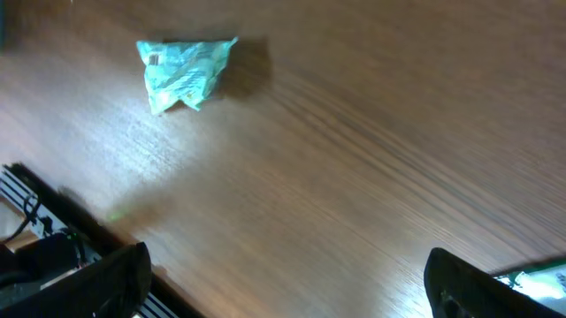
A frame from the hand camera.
How far is the green packet near (539, 282) from the end effector fingertips?
Options: 16 cm | 27 cm
-> 27 cm
